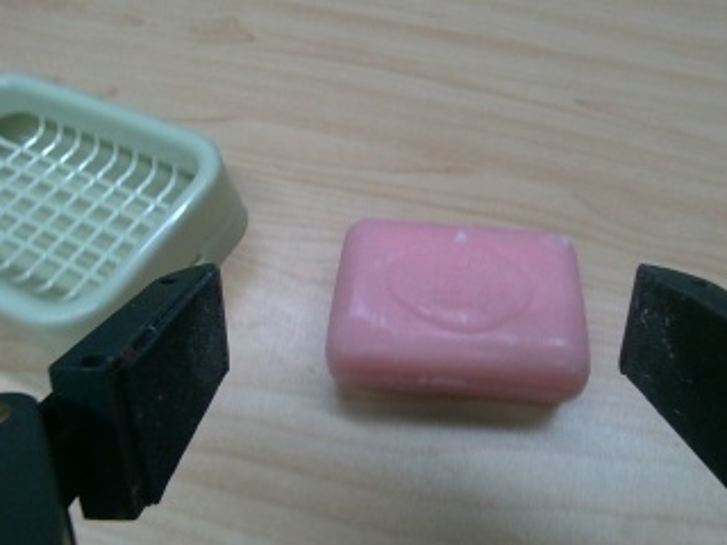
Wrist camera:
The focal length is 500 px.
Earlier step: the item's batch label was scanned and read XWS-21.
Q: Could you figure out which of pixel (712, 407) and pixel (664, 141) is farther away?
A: pixel (664, 141)
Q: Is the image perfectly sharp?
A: No, it's slightly blurry.
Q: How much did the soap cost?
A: I can't tell the soap's price from a photo.
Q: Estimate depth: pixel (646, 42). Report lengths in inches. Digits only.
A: 10
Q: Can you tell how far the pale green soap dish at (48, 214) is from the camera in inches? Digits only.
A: 8
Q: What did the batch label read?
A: XWS-21
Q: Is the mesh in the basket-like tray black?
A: No, it's pale green.
